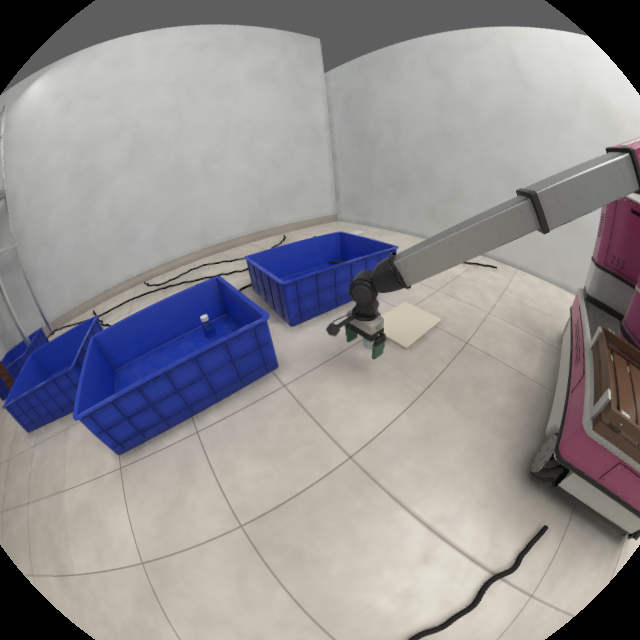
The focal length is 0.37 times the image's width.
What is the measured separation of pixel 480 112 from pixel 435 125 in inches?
16.52

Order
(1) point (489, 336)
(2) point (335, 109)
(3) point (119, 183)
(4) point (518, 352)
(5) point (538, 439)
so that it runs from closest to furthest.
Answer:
(5) point (538, 439) < (4) point (518, 352) < (1) point (489, 336) < (3) point (119, 183) < (2) point (335, 109)

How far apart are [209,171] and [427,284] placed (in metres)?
2.028

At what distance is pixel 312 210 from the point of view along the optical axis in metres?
2.528

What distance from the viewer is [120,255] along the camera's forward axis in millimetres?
1493

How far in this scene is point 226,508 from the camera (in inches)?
14.89

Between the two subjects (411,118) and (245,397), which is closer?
(245,397)

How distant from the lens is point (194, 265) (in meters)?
1.861

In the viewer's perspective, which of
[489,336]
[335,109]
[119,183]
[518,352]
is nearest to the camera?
[518,352]

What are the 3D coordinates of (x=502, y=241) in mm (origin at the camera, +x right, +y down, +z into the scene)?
(356, -153, 345)

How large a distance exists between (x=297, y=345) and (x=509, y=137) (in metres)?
1.949

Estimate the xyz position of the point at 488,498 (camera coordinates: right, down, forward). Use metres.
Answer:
(0.377, 0.399, 0.321)

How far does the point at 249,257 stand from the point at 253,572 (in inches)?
49.27

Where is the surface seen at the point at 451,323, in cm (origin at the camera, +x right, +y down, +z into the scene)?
(54.2, 1.4, 86.8)

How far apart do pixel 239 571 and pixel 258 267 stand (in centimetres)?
104.6

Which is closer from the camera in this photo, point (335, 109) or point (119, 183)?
point (119, 183)

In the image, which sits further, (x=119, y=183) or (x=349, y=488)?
(x=119, y=183)

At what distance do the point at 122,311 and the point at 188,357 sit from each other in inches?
52.43

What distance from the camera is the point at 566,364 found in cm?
44.8

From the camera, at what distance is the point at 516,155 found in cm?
93.0

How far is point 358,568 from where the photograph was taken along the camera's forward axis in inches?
10.33

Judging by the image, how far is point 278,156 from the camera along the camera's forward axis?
1993 millimetres

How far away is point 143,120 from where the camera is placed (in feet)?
3.486
